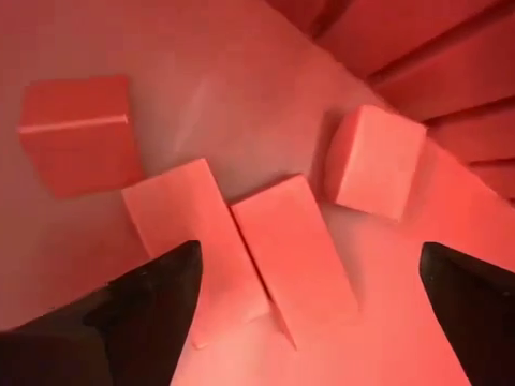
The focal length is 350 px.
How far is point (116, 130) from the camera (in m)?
0.11
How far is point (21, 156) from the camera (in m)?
0.12
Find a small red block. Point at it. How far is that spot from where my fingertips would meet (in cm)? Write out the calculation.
Where the fingertips would meet: pixel (313, 257), depth ≈ 11.0 cm
Small red block: pixel (379, 138), depth ≈ 13.5 cm
Forward = object depth - fingertip depth = 13.5 - 11.0 = 2.5 cm
Right of the fingertips ≈ 2.8 cm
Down from the fingertips ≈ -4.2 cm
Distance = √(forward² + right² + down²) = √(2.5² + 2.8² + (-4.2)²) = 5.6 cm
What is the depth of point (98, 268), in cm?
12.7
